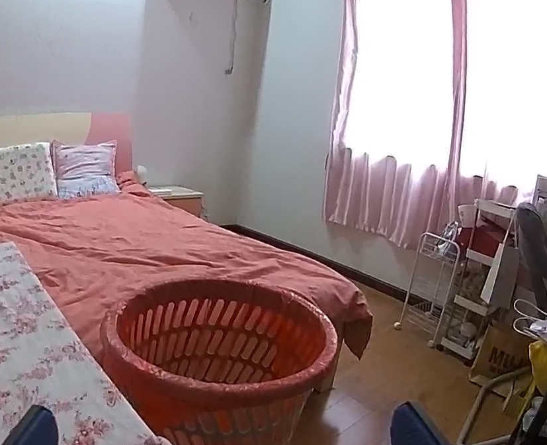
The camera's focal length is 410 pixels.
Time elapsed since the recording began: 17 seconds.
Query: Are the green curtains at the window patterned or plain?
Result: The curtains are pink, not green.
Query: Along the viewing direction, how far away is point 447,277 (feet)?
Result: 7.6 feet
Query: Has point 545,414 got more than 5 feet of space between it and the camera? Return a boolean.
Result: false
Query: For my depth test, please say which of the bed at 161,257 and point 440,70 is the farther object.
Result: point 440,70
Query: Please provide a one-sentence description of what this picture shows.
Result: The picture shows a bedroom with a red-covered bed, a red plastic basket in the foreground, and a bright window with pink curtains.
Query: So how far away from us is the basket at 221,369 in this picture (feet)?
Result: 2.0 feet
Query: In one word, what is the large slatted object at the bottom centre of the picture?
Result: Basket
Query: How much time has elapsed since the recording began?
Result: 17 seconds
